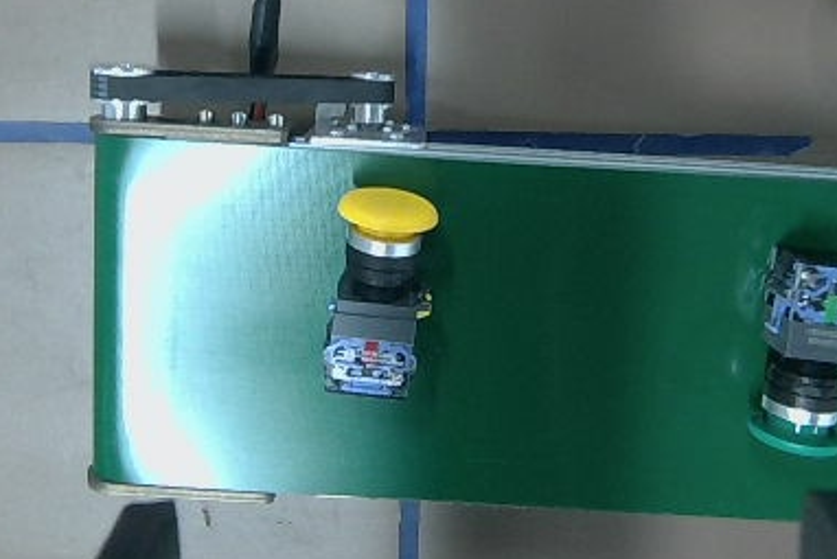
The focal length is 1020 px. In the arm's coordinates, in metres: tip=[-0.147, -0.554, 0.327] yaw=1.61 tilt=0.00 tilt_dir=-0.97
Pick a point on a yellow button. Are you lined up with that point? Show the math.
Yellow button: pixel (384, 213)
Where the gripper would land: (439, 225)
Offset right in the image ≈ -0.022 m
Offset up in the image ≈ 0.006 m
Image right, in the arm's axes = (cos(yaw), sin(yaw)) = (cos(1.61), sin(1.61)) = (-0.039, 0.999)
Image up, in the arm's axes = (-sin(yaw), cos(yaw)) = (-0.999, -0.039)
Move = offset right × image right + offset up × image up = -0.022 × (-0.039, 0.999) + 0.006 × (-0.999, -0.039) = (-0.005, -0.022) m
Target = tip + move = (-0.147, -0.554) + (-0.005, -0.022) = (-0.152, -0.576) m
Length of the move = √((-0.005)² + (-0.022)²) = 0.023 m
Lined up (within 0.02 m)? 0.023 ≥ 0.02, so no
